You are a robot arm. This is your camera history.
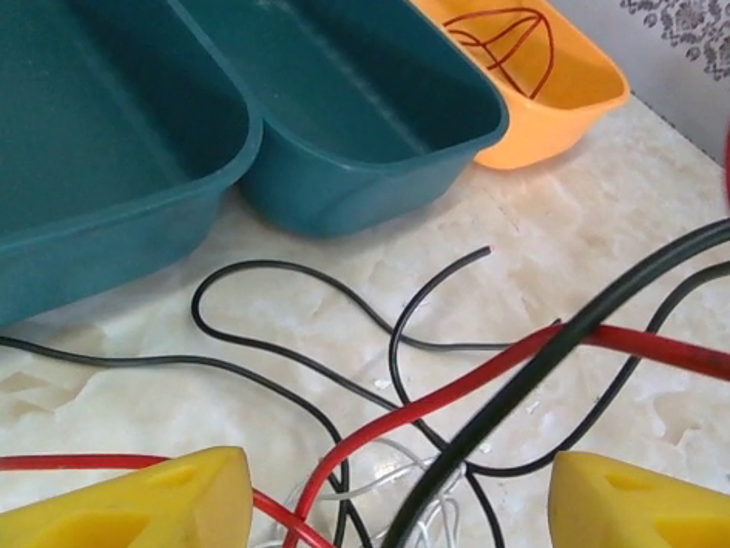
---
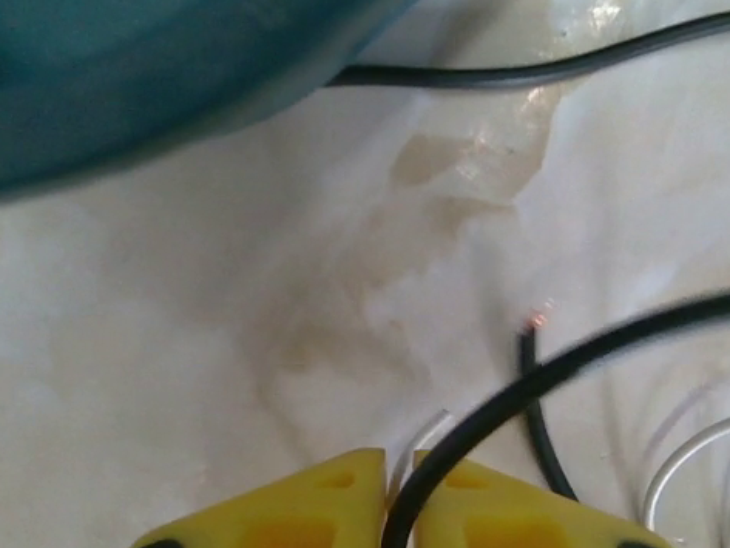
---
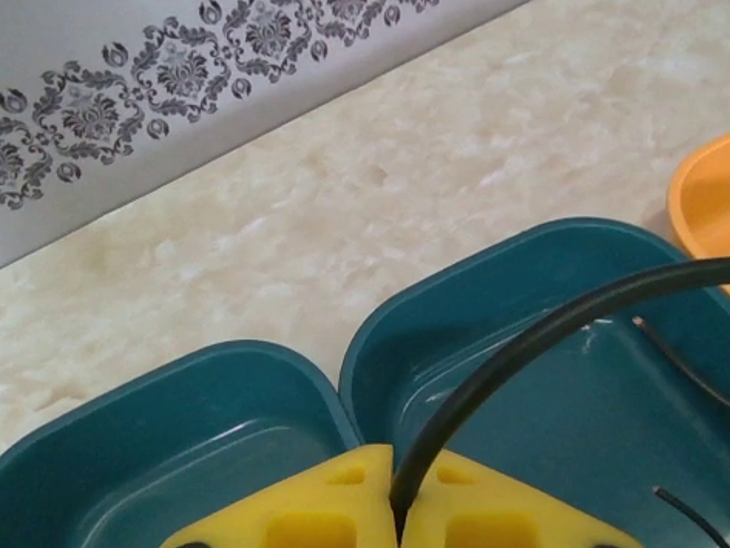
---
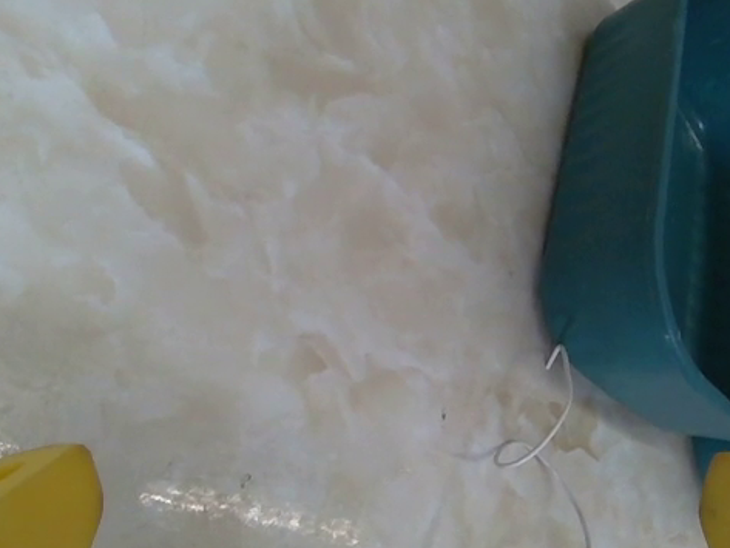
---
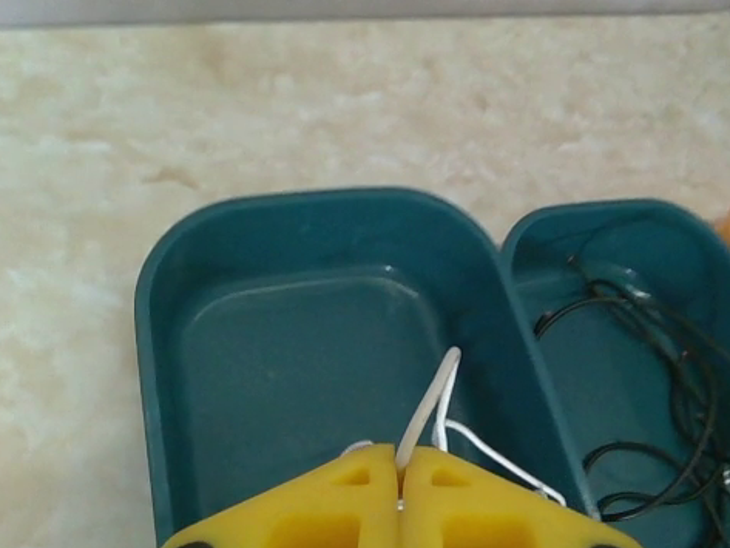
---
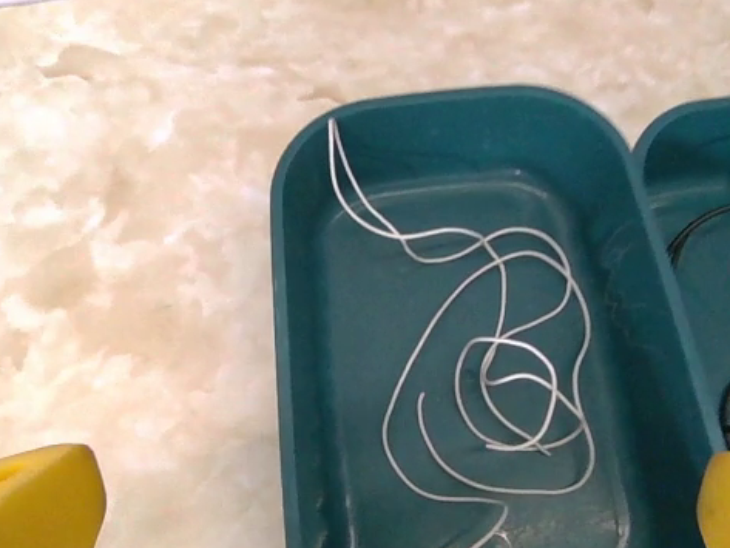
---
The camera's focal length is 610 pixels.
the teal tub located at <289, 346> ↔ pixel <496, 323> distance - 11.6 cm
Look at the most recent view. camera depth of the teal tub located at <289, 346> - 24.3 cm
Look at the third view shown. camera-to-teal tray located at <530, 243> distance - 27.5 cm
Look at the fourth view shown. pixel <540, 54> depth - 30.8 cm
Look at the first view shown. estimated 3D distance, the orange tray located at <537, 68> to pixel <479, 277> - 24.1 cm
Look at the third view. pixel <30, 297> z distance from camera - 38.5 cm
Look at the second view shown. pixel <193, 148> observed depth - 9.9 cm
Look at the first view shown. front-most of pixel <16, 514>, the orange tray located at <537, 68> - Pixel <16, 514>
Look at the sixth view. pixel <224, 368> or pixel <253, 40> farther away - Pixel <253, 40>
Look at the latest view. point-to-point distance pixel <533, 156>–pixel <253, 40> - 19.2 cm
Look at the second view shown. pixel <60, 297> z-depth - 10.1 cm
